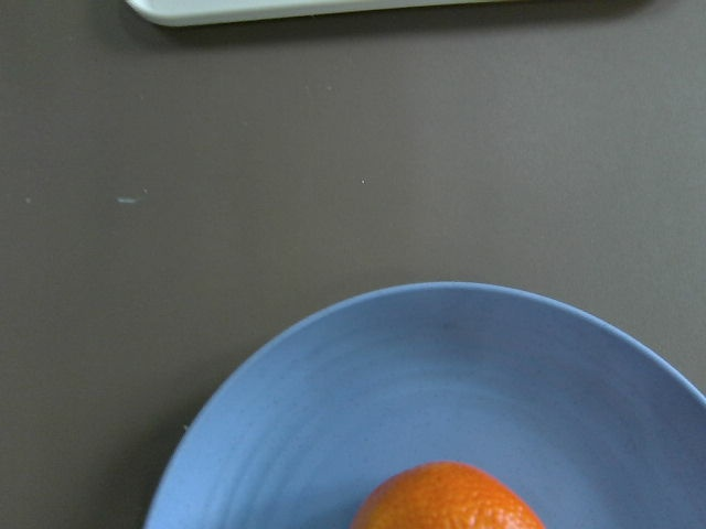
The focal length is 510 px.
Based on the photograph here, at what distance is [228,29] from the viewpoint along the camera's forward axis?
0.275 metres

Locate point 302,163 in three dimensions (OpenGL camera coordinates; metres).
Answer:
(-0.025, 0.049, -0.250)

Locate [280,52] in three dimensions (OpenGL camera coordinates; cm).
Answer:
(-3.9, 11.1, -26.9)

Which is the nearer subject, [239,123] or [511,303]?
[511,303]

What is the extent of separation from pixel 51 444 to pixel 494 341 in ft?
0.643

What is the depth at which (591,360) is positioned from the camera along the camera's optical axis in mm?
194

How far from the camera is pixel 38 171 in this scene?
0.856 ft

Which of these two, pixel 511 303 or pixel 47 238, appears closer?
pixel 511 303

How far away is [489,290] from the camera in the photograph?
0.194 metres

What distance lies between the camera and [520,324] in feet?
0.649

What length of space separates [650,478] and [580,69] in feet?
0.615

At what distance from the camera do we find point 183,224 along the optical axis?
0.247m

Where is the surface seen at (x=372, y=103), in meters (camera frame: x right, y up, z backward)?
(0.009, 0.080, -0.256)

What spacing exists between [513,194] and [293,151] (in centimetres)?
10.8

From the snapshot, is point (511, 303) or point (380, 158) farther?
point (380, 158)

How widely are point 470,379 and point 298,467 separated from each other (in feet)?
0.259

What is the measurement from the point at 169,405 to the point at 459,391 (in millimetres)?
126

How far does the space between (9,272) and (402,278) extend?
0.190 meters

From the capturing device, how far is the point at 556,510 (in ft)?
0.649

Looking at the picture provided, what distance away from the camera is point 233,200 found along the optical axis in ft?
0.814

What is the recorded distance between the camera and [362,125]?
253 millimetres
